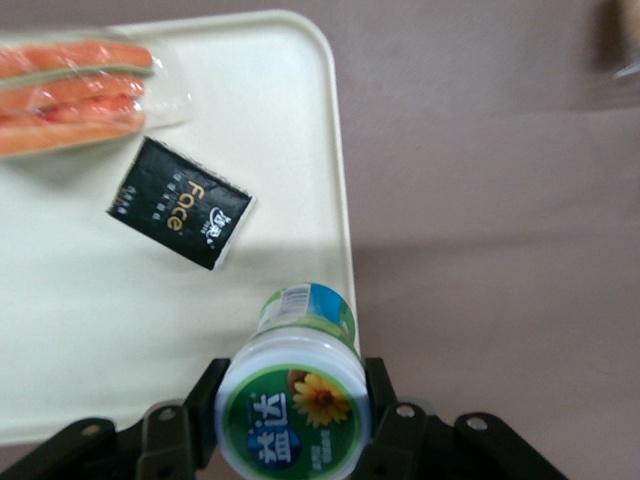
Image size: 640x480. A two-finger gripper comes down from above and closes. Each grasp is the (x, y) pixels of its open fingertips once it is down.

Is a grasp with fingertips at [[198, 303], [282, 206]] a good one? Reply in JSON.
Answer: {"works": false, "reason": "slips"}

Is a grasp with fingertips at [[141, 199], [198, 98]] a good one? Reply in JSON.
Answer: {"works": false, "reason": "finger_hits_object"}

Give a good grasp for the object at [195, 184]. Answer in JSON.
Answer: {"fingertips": [[164, 252], [217, 151]]}

